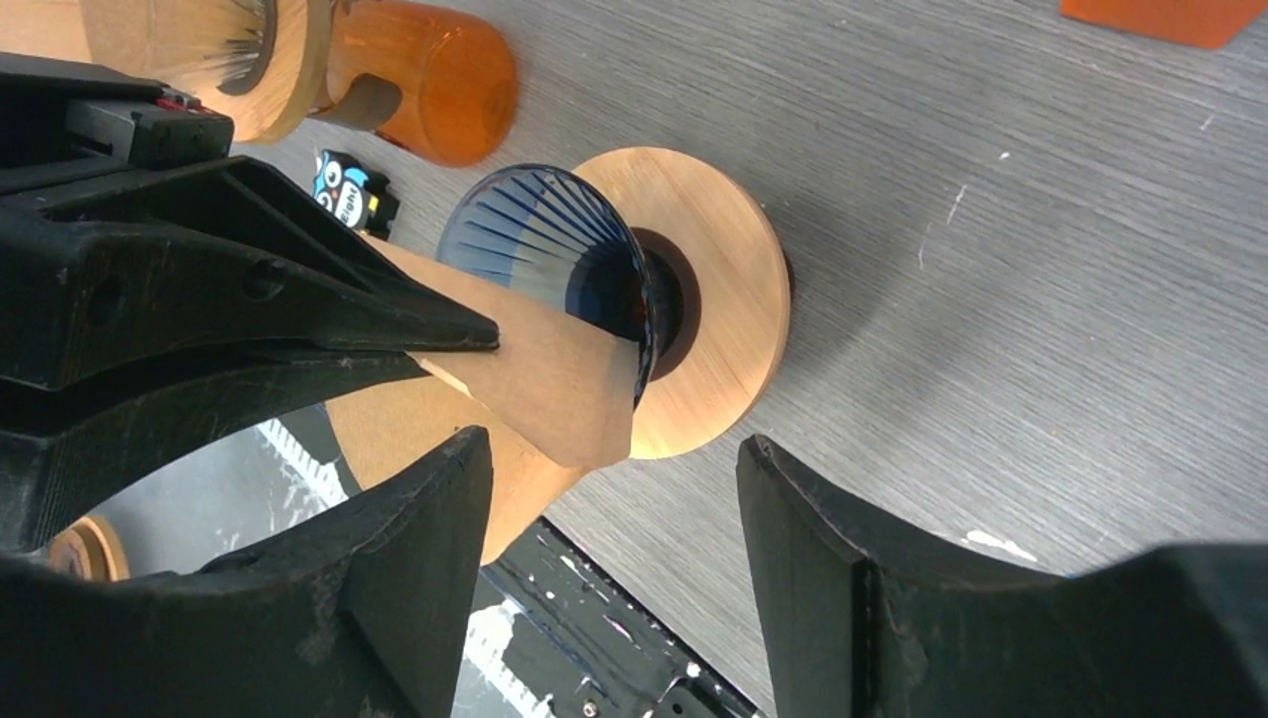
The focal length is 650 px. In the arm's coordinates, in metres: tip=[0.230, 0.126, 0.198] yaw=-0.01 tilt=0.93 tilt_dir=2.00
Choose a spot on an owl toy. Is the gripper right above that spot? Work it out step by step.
Owl toy: pixel (350, 187)
Going straight down, the gripper lands at: (747, 402)
Error right in the image ≈ -0.306 m
Error up in the image ≈ 0.123 m
Image right, in the arm's axes = (cos(yaw), sin(yaw)) = (cos(-0.01), sin(-0.01)) = (1.000, -0.010)
Image up, in the arm's axes = (-sin(yaw), cos(yaw)) = (0.010, 1.000)
Move = error right * image right + error up * image up = -0.306 * (1.000, -0.010) + 0.123 * (0.010, 1.000) = (-0.305, 0.126) m
Target = tip + move = (0.230, 0.126) + (-0.305, 0.126) = (-0.075, 0.252) m
Distance to move = sqrt((-0.305)^2 + 0.126^2) = 0.330 m
Lined up (within 0.02 m)? 0.330 >= 0.02, so no
